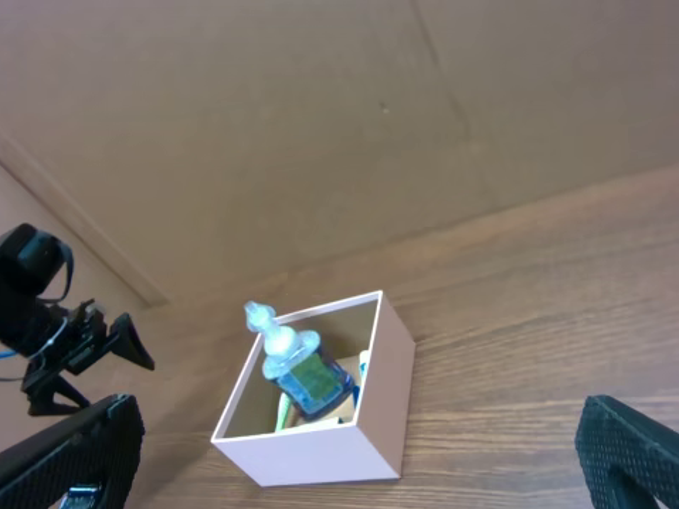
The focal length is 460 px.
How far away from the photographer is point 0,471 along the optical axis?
0.065 metres

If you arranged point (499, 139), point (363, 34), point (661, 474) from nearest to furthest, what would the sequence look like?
point (661, 474)
point (363, 34)
point (499, 139)

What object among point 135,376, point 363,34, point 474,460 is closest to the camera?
point 474,460

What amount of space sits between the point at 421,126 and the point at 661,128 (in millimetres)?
331

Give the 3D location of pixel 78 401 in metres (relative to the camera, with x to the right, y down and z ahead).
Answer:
(-0.339, 0.192, 0.604)

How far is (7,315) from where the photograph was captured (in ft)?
1.634

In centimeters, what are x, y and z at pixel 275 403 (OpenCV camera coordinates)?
(-8.4, 19.8, 61.5)

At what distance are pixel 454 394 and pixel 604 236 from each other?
0.970 feet

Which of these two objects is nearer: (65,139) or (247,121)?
(247,121)

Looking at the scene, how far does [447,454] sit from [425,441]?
0.099 feet

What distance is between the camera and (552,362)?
1.615ft

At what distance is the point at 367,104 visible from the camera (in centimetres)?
70.2

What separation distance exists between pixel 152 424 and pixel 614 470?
32.73 inches

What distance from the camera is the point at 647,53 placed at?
56.8cm

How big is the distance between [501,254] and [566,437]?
0.304m

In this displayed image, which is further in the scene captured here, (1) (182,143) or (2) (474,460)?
(1) (182,143)

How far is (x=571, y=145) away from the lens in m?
0.664

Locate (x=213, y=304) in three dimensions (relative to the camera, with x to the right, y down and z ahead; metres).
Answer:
(-0.280, 0.110, 1.035)

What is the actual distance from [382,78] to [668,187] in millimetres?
423

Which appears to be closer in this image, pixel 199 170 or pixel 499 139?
pixel 499 139

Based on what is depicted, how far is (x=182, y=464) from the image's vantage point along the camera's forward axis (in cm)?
66.7

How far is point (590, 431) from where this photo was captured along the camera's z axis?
89mm

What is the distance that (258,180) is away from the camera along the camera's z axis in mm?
841
